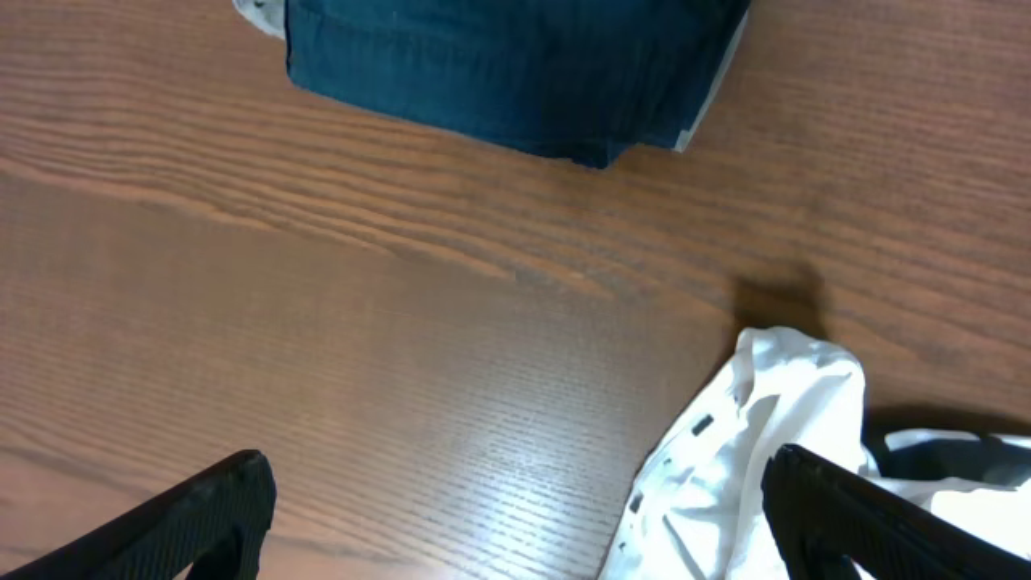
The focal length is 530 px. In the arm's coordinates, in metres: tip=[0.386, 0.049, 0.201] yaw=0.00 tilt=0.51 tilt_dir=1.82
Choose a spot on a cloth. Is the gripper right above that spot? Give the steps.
Cloth: pixel (571, 79)
Where the gripper would land: (568, 363)
Offset right in the image ≈ 0.005 m
Offset up in the image ≈ 0.137 m
Image right, in the arm's axes = (cos(yaw), sin(yaw)) = (cos(0.00), sin(0.00)) = (1.000, 0.000)
Image up, in the arm's axes = (-sin(yaw), cos(yaw)) = (0.000, 1.000)
Move = offset right × image right + offset up × image up = 0.005 × (1.000, 0.000) + 0.137 × (0.000, 1.000) = (0.005, 0.137) m
Goal = tip + move = (0.386, 0.049) + (0.005, 0.137) = (0.391, 0.186) m
Length of the move = √(0.005² + 0.137²) = 0.137 m
Lined up (within 0.02 m)? 0.137 ≥ 0.02, so no
